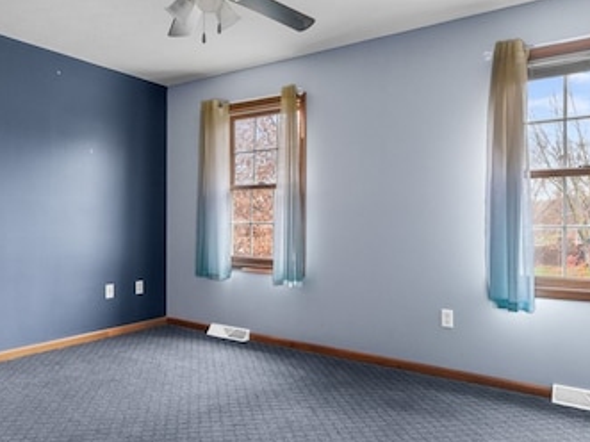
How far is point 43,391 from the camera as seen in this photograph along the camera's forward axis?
121 inches

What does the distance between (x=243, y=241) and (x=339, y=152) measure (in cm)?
134

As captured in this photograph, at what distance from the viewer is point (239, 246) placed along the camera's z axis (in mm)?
4625

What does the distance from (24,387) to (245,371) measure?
1.40 metres

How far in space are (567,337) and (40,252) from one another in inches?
153

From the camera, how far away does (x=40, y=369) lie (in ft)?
11.5

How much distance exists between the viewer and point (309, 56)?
13.3ft

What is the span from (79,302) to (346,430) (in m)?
2.81

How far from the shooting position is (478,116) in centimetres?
320

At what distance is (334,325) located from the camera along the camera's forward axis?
388cm

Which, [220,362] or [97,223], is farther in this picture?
[97,223]

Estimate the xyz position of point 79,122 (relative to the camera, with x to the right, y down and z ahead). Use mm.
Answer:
(-1871, -862, 4295)

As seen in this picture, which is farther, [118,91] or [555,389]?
[118,91]

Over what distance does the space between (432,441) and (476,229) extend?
4.65 feet

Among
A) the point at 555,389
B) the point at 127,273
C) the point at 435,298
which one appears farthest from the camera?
the point at 127,273

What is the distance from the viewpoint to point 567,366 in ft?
9.37

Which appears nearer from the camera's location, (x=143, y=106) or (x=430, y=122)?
(x=430, y=122)

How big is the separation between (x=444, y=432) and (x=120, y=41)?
3.52 m

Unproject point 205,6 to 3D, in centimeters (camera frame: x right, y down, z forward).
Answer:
(-44, -107, 244)

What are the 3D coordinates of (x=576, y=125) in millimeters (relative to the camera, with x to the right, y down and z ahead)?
(1705, -577, 2905)

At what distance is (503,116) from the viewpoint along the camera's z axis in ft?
9.74

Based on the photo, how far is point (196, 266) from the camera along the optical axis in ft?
15.2

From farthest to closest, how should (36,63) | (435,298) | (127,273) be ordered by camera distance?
1. (127,273)
2. (36,63)
3. (435,298)
